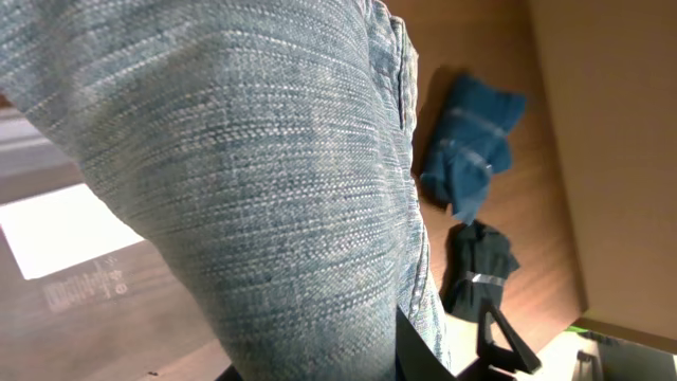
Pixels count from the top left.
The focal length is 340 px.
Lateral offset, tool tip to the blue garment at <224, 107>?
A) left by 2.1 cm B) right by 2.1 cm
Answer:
A) left by 2.1 cm
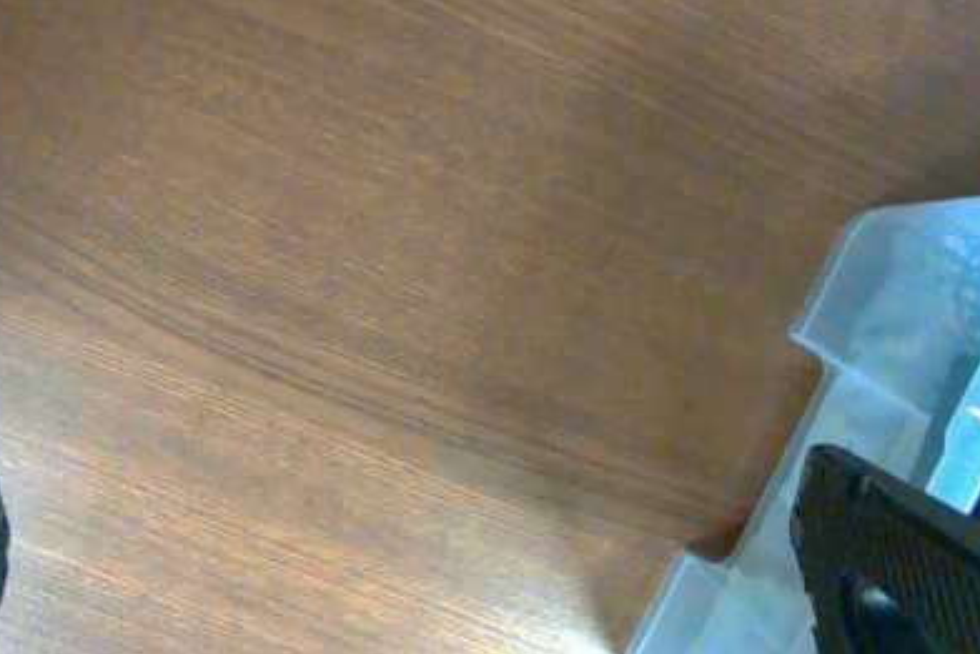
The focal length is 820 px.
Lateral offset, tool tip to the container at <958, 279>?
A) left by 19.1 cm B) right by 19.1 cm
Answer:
B) right by 19.1 cm
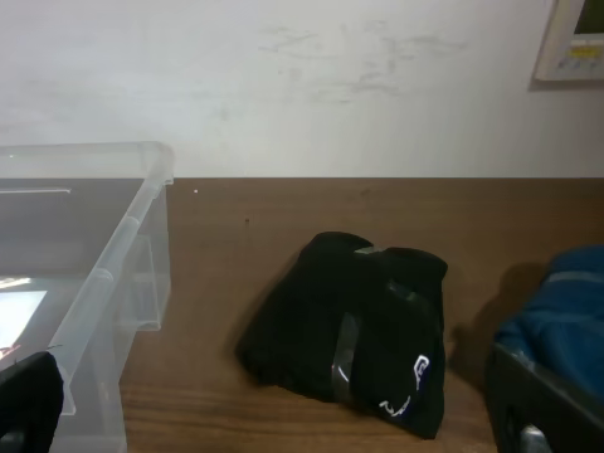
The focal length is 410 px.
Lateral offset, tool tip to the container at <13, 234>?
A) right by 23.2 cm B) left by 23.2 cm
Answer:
B) left by 23.2 cm
